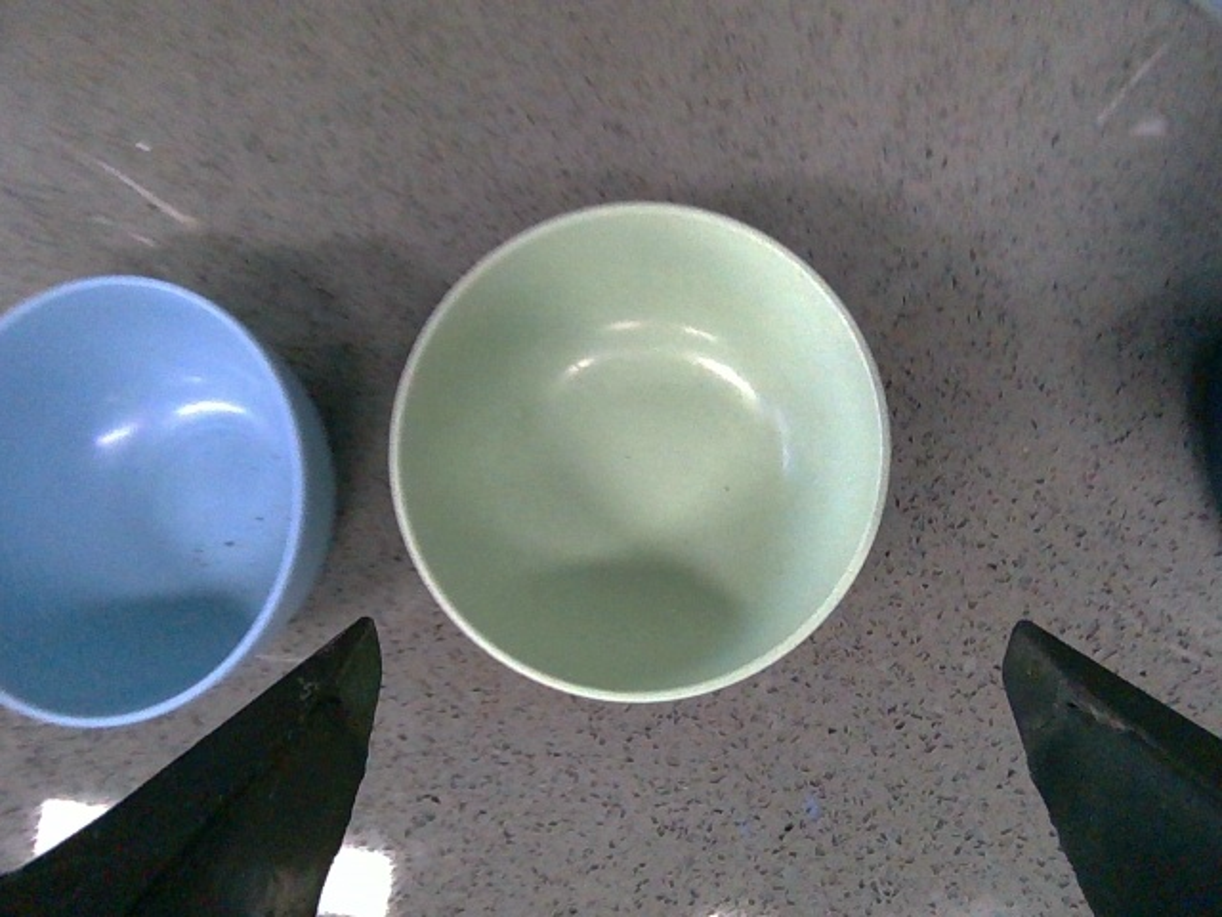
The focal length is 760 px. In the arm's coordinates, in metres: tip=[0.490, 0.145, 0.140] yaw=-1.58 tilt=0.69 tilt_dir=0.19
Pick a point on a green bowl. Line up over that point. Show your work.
Green bowl: at (642, 447)
Spot straight below the gripper: (708, 608)
Error right in the image ≈ -0.021 m
Error up in the image ≈ 0.052 m
Image right, in the arm's axes = (cos(yaw), sin(yaw)) = (cos(-1.58), sin(-1.58)) = (-0.009, -1.000)
Image up, in the arm's axes = (-sin(yaw), cos(yaw)) = (1.000, -0.009)
Move = error right × image right + error up × image up = -0.021 × (-0.009, -1.000) + 0.052 × (1.000, -0.009) = (0.052, 0.021) m
Goal = tip + move = (0.490, 0.145) + (0.052, 0.021) = (0.542, 0.166) m
Length of the move = √(0.052² + 0.021²) = 0.056 m
Lined up to begin with (within 0.02 m)? 0.056 ≥ 0.02, so no
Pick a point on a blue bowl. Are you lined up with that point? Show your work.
Blue bowl: at (167, 486)
Spot straight below the gripper: (708, 608)
Error right in the image ≈ -0.193 m
Error up in the image ≈ 0.040 m
Image right, in the arm's axes = (cos(yaw), sin(yaw)) = (cos(-1.58), sin(-1.58)) = (-0.009, -1.000)
Image up, in the arm's axes = (-sin(yaw), cos(yaw)) = (1.000, -0.009)
Move = error right × image right + error up × image up = -0.193 × (-0.009, -1.000) + 0.040 × (1.000, -0.009) = (0.042, 0.193) m
Goal = tip + move = (0.490, 0.145) + (0.042, 0.193) = (0.532, 0.338) m
Length of the move = √(0.042² + 0.193²) = 0.198 m
Lined up (within 0.02 m)? 0.198 ≥ 0.02, so no
